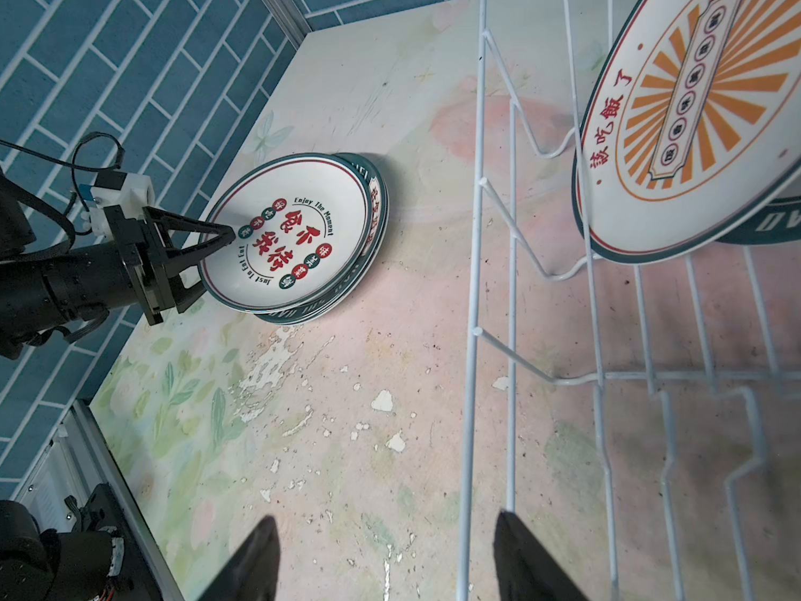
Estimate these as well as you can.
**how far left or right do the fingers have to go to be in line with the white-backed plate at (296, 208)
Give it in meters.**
Left by 0.094 meters.

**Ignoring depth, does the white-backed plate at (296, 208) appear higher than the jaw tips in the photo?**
Yes.

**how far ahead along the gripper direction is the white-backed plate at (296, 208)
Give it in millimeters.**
Approx. 371 millimeters.

